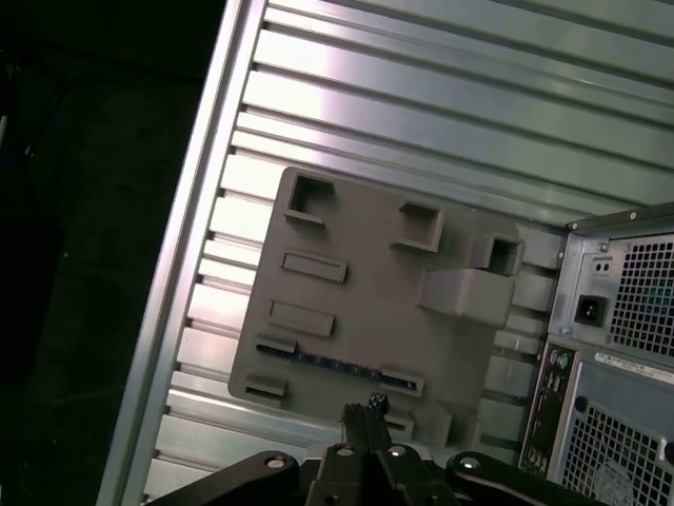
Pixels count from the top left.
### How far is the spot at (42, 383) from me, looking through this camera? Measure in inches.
45.5

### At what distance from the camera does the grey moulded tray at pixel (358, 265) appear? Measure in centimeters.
36.7

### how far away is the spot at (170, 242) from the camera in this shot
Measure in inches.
14.6

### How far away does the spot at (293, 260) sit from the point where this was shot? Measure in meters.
0.357

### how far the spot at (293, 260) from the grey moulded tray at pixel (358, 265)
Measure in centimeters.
5.7

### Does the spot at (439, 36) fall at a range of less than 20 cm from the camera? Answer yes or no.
no

